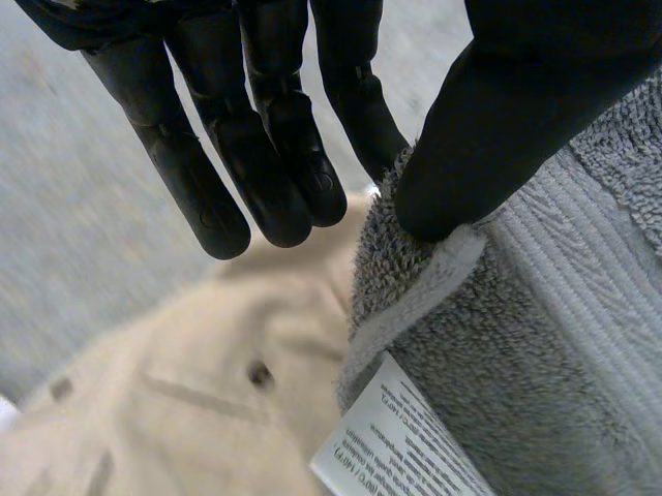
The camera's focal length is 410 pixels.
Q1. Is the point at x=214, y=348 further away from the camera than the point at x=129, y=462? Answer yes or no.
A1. Yes.

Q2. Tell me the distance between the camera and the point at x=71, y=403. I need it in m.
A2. Approximately 0.293 m.

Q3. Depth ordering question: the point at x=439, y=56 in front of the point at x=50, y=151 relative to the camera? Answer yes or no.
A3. No.

